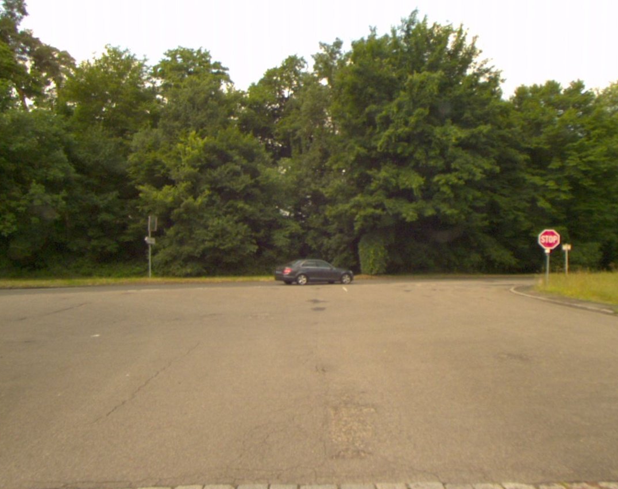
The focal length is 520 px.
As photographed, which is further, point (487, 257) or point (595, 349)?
point (487, 257)

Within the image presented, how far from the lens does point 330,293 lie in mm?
22292

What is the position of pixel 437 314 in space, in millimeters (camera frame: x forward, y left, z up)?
(14544, -3593, -1966)

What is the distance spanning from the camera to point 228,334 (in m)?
11.3

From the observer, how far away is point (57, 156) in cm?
3305

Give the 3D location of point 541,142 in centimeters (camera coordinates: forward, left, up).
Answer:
(4225, -1862, 812)

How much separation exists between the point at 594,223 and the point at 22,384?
190 feet

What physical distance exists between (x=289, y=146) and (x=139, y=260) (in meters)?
22.9

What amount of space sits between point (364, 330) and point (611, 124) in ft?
132

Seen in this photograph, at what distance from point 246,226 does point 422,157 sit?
42.5ft

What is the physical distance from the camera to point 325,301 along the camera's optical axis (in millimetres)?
17666

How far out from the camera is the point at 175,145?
41960 mm

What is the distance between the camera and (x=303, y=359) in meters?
8.35

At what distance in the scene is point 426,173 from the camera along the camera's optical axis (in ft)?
123

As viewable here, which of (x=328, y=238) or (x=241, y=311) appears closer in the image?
(x=241, y=311)

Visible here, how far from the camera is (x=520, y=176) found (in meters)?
41.4

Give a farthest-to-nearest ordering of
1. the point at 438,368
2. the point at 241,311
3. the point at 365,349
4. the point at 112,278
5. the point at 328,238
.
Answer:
the point at 328,238 → the point at 112,278 → the point at 241,311 → the point at 365,349 → the point at 438,368

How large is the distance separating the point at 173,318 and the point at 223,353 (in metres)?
5.30

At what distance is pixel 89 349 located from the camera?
9946 mm

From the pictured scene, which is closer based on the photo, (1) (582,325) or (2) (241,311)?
(1) (582,325)

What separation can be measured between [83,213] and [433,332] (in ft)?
127

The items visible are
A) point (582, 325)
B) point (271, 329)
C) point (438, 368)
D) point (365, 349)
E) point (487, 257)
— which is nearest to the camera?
point (438, 368)

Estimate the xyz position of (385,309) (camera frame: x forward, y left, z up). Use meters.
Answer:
(15.43, -2.26, -1.94)
